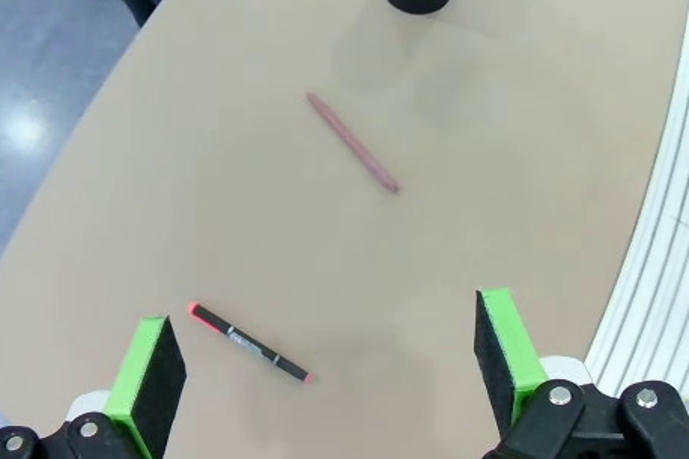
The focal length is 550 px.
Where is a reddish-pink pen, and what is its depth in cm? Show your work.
Location: (373, 167)
Opposite edges: (308, 93), (396, 191)
Size in pixels = sqrt((396 - 308)^2 + (191 - 93)^2) = 132 px
Actual size ≈ 14.3 cm
Distance from the camera = focal length * actual size / size in pixels = 550 * 14.3 / 132 = 59.6 cm
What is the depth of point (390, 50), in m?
0.592
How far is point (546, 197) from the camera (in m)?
0.520
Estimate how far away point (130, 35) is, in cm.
181.8
